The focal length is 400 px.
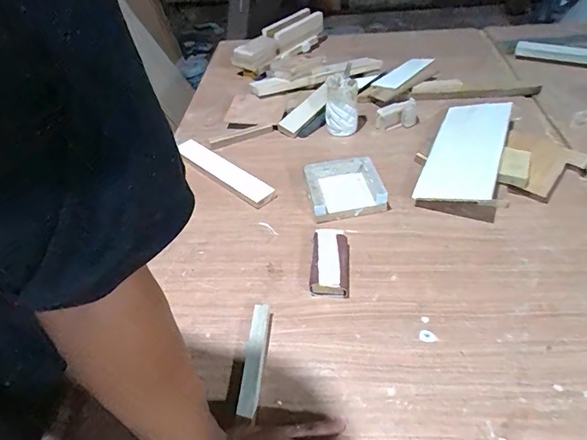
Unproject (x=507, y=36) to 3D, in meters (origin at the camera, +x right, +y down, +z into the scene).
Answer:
(0.566, -0.485, 1.065)

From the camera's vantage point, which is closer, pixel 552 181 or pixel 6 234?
pixel 6 234

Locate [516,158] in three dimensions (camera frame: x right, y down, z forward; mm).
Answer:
(380, -104, 686)

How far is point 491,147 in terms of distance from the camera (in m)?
0.859

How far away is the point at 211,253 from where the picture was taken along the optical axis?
2.146ft

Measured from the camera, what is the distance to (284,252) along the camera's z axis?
63.2 centimetres

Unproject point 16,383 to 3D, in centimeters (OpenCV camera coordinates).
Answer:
(-27.2, 16.0, 39.6)

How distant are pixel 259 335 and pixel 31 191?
33.5cm

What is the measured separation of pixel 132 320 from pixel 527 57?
1.180m

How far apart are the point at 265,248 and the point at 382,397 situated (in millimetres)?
281

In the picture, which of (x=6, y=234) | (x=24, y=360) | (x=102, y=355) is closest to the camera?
(x=6, y=234)

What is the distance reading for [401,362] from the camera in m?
0.493

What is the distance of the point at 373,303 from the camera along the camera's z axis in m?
0.559

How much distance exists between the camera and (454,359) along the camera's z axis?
49.0 centimetres

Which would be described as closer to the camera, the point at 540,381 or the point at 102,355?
the point at 102,355

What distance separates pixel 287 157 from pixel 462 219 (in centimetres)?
34.7

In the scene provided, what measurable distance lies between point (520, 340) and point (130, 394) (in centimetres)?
45.1

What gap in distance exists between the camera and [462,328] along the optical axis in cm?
52.1

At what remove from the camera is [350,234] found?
2.127ft

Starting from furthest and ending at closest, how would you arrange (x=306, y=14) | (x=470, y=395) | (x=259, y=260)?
(x=306, y=14) > (x=259, y=260) > (x=470, y=395)

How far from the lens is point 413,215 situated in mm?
660

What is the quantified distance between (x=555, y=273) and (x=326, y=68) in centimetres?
67.4

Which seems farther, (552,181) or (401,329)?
(552,181)
